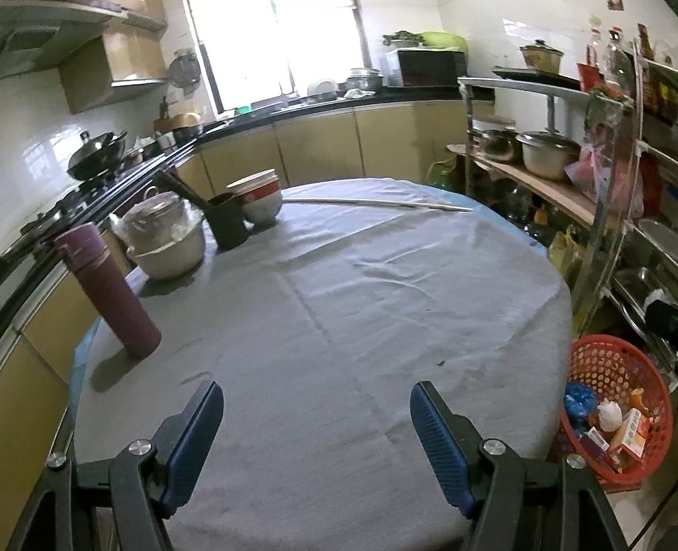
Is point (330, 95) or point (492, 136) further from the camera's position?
point (330, 95)

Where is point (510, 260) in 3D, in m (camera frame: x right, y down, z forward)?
(0.277, -0.030, 0.445)

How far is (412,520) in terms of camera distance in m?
0.193

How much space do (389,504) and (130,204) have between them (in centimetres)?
104.4

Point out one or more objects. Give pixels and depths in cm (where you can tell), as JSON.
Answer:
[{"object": "red basket", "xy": [618, 362]}, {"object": "white crumple", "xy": [610, 412]}, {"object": "thin stick", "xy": [381, 203], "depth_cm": 68.4}, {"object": "round table", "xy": [330, 312], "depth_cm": 42.1}, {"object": "blue wrapper", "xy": [580, 402]}, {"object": "flask", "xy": [114, 286], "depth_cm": 34.2}]

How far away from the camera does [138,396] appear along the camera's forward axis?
1.098ft

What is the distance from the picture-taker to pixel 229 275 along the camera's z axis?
1.774ft

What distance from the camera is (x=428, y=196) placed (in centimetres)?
69.2

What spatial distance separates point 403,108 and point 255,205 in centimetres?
126.2

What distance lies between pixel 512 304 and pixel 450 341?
0.114m

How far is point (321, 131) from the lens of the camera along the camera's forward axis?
1.529m

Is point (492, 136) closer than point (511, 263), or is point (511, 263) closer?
point (511, 263)

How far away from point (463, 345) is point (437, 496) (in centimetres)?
17.8

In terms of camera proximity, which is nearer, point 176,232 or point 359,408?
point 359,408

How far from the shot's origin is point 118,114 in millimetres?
1457

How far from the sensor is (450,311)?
1.269 ft

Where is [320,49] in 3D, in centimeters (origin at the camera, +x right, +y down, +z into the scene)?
(-9.0, -161.3, 176.7)

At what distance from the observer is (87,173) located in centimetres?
92.6
